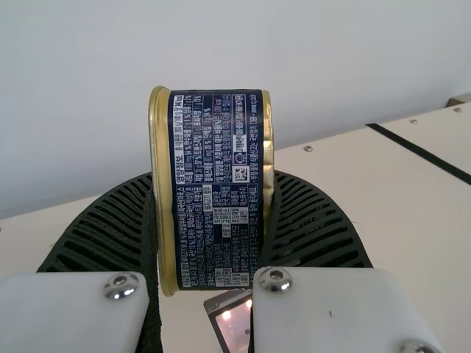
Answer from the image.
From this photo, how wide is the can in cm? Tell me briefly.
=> Somewhere near 4.6cm.
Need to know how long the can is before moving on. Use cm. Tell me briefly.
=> 8.0cm or so.
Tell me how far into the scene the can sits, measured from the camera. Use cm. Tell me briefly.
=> I'd estimate 10.8cm.
